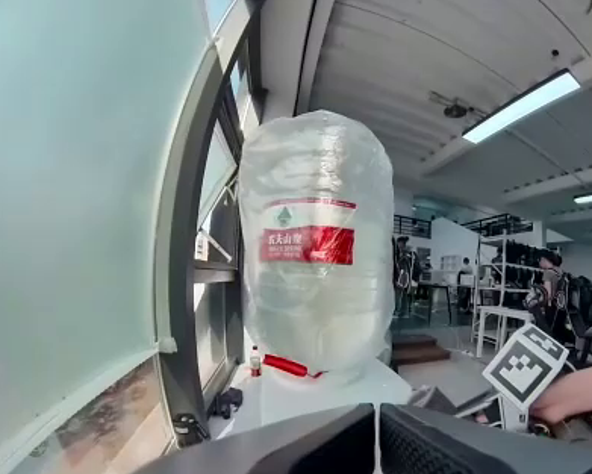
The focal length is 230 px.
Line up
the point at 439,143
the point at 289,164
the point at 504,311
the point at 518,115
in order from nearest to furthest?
the point at 289,164, the point at 518,115, the point at 504,311, the point at 439,143

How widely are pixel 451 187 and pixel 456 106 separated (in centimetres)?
203.5

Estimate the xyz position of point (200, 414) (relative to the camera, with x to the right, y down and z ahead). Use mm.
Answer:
(-414, 634, 735)

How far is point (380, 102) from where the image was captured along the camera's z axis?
2.204m

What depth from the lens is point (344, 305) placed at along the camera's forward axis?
1.120 feet

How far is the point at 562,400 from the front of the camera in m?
0.095

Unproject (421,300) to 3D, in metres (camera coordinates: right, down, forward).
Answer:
(2.185, 1.086, 3.509)

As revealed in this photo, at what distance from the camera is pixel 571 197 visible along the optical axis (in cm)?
207.8

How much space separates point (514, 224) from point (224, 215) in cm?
515.4

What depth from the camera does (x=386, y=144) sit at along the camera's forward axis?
2.905m

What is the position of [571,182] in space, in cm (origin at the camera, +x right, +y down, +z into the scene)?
(376.7, -112.2, 182.9)

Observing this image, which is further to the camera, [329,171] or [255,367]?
[255,367]

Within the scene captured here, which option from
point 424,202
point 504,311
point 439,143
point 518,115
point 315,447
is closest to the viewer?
point 315,447

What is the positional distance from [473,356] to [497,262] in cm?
159.1

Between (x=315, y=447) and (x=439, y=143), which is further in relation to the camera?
(x=439, y=143)

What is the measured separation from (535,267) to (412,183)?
8.524ft

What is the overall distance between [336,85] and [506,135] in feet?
6.460

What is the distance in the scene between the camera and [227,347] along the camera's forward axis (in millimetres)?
1623

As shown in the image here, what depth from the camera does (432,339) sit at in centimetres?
234.9

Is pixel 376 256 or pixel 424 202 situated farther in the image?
pixel 424 202

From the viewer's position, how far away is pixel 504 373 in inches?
5.73

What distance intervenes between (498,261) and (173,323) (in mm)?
4005

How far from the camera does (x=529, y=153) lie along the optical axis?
6.472 feet
